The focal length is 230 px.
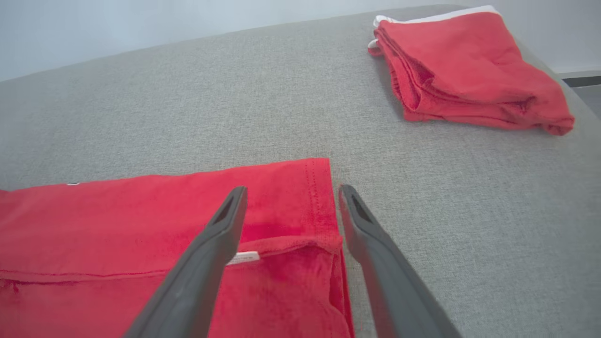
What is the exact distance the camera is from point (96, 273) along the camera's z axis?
17.3cm

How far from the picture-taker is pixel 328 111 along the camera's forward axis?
0.742 ft

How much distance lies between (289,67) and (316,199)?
178 mm

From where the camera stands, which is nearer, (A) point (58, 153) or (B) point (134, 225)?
(B) point (134, 225)

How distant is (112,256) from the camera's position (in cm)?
17.7

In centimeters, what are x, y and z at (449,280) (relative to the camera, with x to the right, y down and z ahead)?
(10.0, 6.3, 15.3)

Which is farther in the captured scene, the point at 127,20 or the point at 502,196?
the point at 127,20

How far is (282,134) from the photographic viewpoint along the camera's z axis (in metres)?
0.217

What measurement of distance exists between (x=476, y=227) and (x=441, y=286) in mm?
52

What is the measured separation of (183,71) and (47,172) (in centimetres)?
18.2

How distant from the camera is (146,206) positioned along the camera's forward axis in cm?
19.5

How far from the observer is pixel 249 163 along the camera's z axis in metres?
0.204

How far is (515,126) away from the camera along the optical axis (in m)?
0.194

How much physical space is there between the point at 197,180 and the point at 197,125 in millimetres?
66

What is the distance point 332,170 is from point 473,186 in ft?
0.367

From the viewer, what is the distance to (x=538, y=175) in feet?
0.592

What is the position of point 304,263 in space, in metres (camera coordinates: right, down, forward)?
(0.003, 0.054, 0.161)

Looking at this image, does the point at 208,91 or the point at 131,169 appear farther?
the point at 208,91

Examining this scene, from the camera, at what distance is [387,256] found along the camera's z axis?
7.3 centimetres

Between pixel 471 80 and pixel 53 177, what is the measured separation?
39.0cm

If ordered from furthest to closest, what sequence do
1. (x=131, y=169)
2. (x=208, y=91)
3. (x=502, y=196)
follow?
(x=208, y=91) → (x=131, y=169) → (x=502, y=196)

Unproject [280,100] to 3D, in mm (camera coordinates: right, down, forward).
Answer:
(-21, -89, 240)

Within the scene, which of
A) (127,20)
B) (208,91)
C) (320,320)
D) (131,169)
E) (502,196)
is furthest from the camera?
(127,20)
